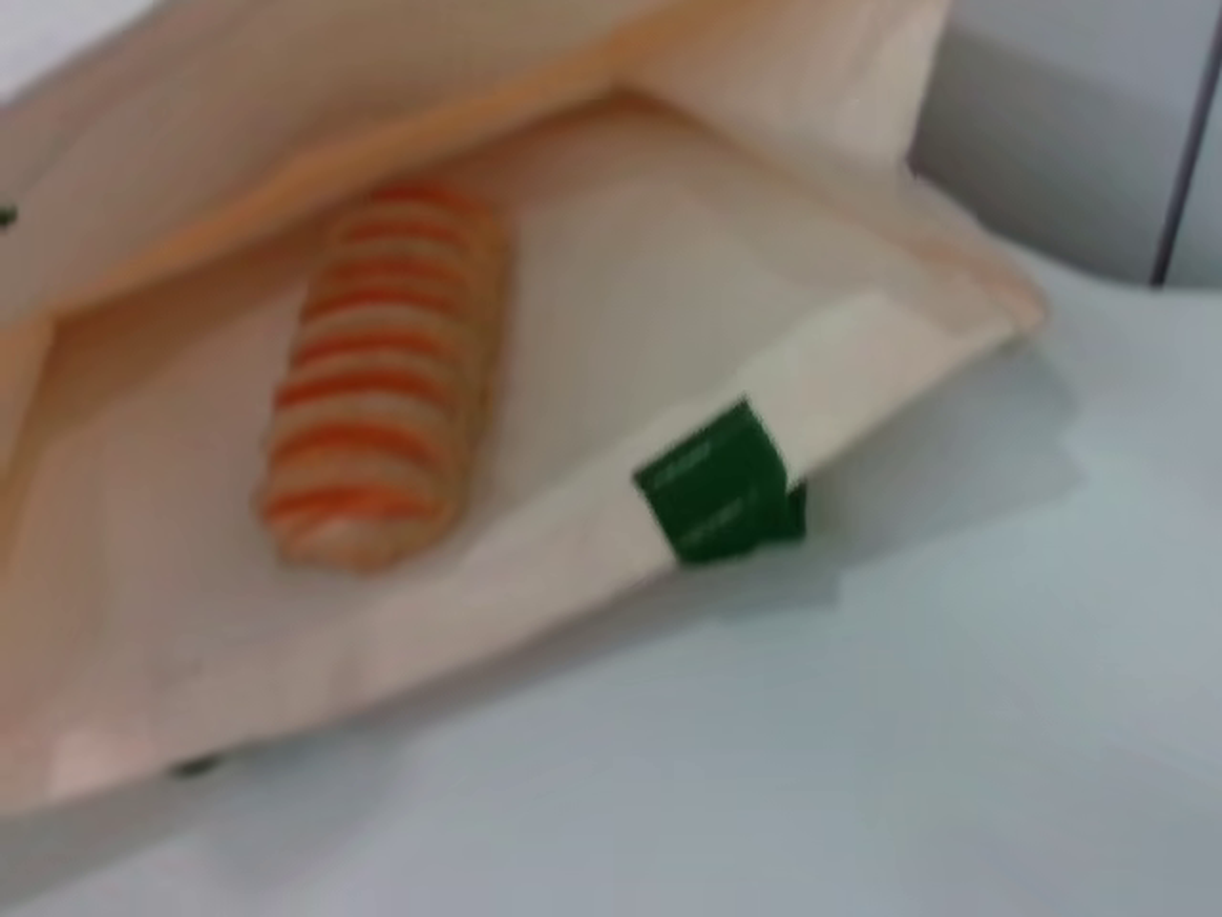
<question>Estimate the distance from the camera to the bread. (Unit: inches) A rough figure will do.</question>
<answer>The bread sits about 13 inches away.</answer>
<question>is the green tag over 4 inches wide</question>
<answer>No.</answer>
